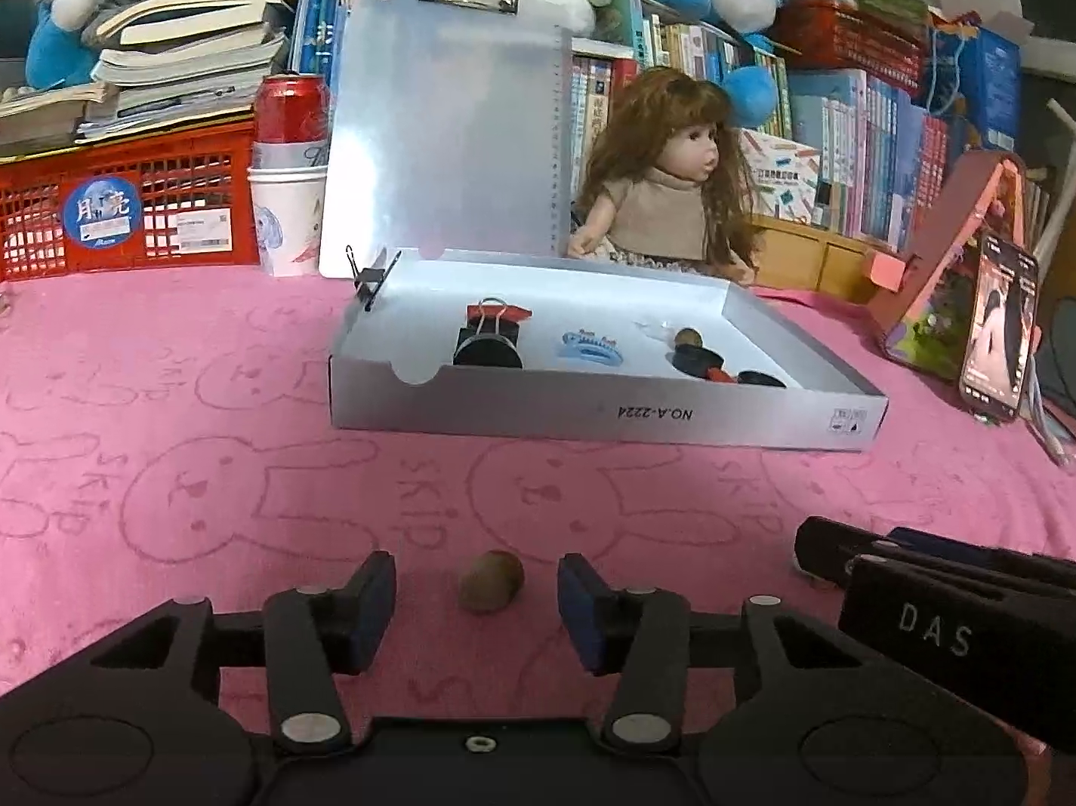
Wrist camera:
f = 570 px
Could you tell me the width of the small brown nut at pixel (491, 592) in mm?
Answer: Around 20 mm
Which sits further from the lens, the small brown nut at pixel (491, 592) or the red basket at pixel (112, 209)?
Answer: The red basket
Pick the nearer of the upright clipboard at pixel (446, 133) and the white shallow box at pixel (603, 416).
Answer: The white shallow box
